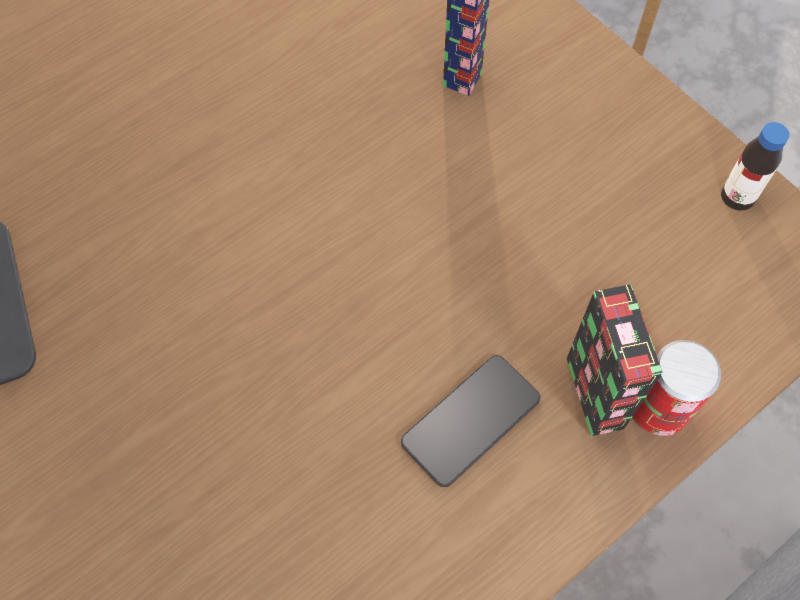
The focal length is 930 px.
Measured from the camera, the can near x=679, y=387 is 91.8 cm away.
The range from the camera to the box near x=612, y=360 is 88.8 cm.
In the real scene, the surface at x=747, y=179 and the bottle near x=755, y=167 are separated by 2.6 cm, point to point.
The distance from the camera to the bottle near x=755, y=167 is 106.6 cm.
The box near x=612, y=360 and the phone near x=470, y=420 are 20.0 cm apart.
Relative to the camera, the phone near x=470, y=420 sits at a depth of 102.4 cm.
